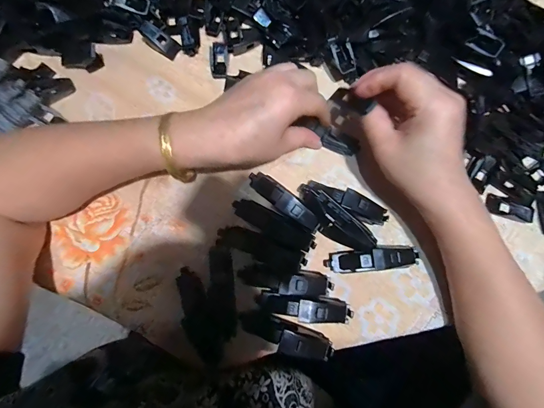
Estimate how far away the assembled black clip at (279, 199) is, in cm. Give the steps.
Edge pixels: (249, 175), (317, 230)
Actual span: about 8.0 cm
Span in pixels = sqrt((317 - 249)^2 + (230 - 175)^2) = 87 px
Focal length: about 300 px
Distance = focal length * actual span / span in pixels = 300 * 8.0 / 87 = 27.6 cm
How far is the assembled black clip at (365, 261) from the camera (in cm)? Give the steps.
Edge pixels: (323, 262), (419, 255)
Actual span: about 8.5 cm
Span in pixels = sqrt((419 - 323)^2 + (262 - 255)^2) = 96 px
Distance = focal length * actual span / span in pixels = 300 * 8.5 / 96 = 26.6 cm
